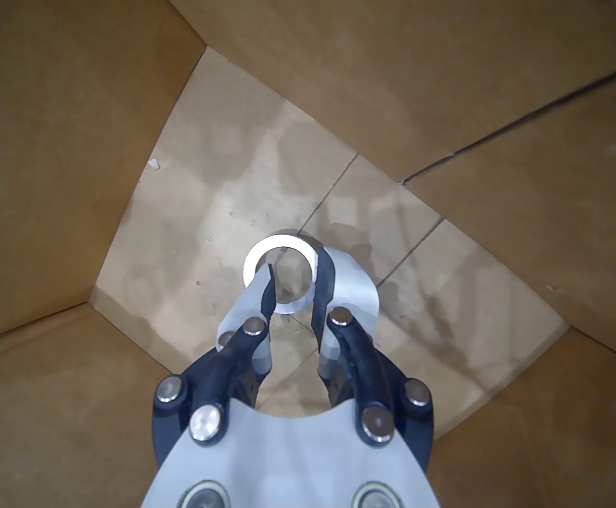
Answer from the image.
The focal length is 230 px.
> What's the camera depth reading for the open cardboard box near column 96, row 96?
98 mm
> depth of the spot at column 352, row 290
98 mm
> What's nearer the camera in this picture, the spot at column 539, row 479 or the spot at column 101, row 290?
The spot at column 539, row 479
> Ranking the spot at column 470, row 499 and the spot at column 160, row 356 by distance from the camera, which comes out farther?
The spot at column 160, row 356
